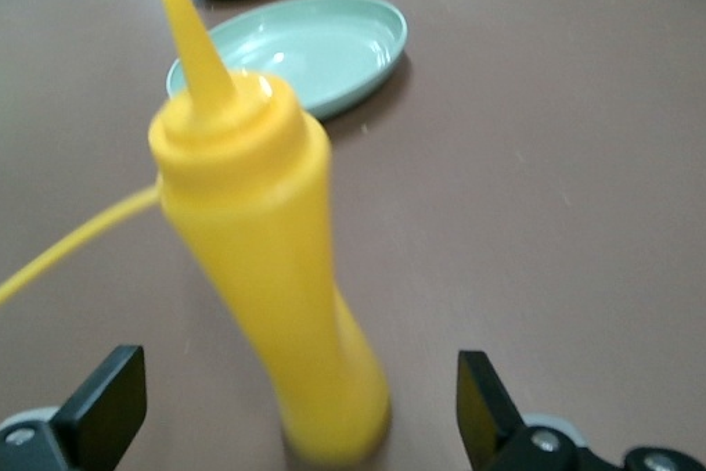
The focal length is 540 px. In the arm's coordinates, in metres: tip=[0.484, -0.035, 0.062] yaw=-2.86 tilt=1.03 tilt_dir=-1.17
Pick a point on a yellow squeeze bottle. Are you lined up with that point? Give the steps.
Yellow squeeze bottle: at (241, 155)
Spot straight below the gripper: (305, 360)
Error right in the picture ≈ 0.006 m (measured in the arm's xy plane; from this camera angle, the point appears left of the landing spot)
Error up in the picture ≈ 0.001 m
Picture right, in the arm's axes = (cos(yaw), sin(yaw)) = (cos(-2.86), sin(-2.86)) = (-0.961, -0.278)
Picture up, in the arm's axes = (-sin(yaw), cos(yaw)) = (0.278, -0.961)
Move = error right × picture right + error up × picture up = 0.006 × (-0.961, -0.278) + 0.001 × (0.278, -0.961) = (-0.005, -0.003) m
Goal = tip + move = (0.484, -0.035) + (-0.005, -0.003) = (0.479, -0.038) m
Length of the move = √((-0.005)² + (-0.003)²) = 0.006 m
Lined up (within 0.02 m)? 0.006 < 0.02, so yes
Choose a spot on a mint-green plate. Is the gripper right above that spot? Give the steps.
Mint-green plate: at (335, 46)
Spot straight below the gripper: (305, 360)
Error right in the picture ≈ 0.000 m
Error up in the picture ≈ 0.332 m
Picture right, in the arm's axes = (cos(yaw), sin(yaw)) = (cos(-2.86), sin(-2.86)) = (-0.961, -0.278)
Picture up, in the arm's axes = (-sin(yaw), cos(yaw)) = (0.278, -0.961)
Move = error right × picture right + error up × picture up = 0.000 × (-0.961, -0.278) + 0.332 × (0.278, -0.961) = (0.092, -0.319) m
Goal = tip + move = (0.484, -0.035) + (0.092, -0.319) = (0.576, -0.354) m
Length of the move = √(0.092² + (-0.319)²) = 0.332 m
Lined up (within 0.02 m)? 0.332 ≥ 0.02, so no
